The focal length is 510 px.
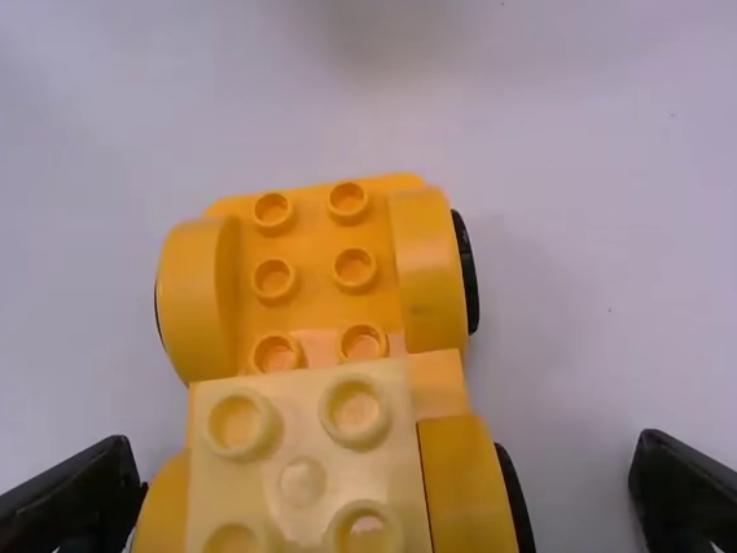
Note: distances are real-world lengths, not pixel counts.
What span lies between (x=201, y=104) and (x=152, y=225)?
0.145 feet

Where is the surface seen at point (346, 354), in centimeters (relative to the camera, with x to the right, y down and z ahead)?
(-0.4, 1.4, 9.0)

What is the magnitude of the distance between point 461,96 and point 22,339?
0.13 metres

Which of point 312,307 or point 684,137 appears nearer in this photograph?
point 312,307

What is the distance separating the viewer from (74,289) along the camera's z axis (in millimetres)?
132

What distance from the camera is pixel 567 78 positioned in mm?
145

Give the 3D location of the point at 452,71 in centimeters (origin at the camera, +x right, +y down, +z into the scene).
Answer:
(2.5, -6.1, 15.1)

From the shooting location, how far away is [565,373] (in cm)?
10.7

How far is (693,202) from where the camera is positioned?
122 millimetres

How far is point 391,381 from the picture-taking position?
70 millimetres

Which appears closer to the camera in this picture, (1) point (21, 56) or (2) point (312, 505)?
(2) point (312, 505)

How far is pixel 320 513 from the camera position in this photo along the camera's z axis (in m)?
0.06

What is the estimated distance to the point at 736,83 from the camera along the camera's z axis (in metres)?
0.14

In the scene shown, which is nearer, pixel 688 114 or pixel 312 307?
pixel 312 307

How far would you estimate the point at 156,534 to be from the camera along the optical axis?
7.0 centimetres

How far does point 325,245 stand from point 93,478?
0.06 metres

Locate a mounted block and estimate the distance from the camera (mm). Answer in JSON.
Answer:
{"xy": [301, 479], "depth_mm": 66}

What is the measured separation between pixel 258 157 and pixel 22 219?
69 millimetres
